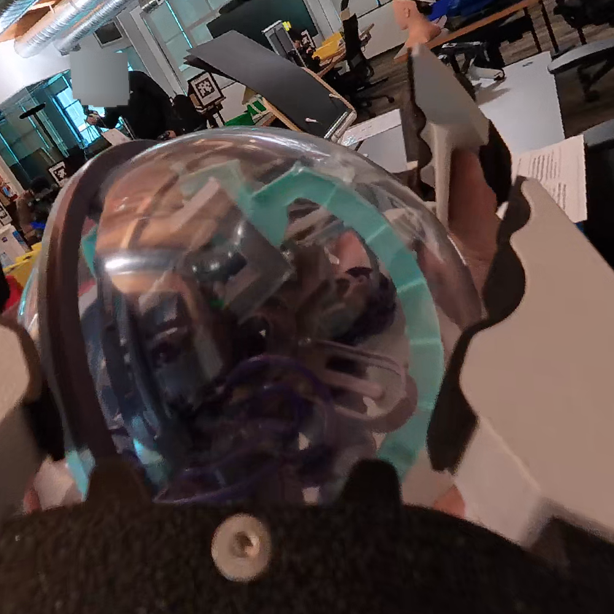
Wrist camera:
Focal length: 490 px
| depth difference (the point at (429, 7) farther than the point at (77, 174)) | 95.6 in |
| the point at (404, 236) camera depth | 5.6 in |
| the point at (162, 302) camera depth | 4.8 in |
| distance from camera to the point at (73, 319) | 4.4 in |
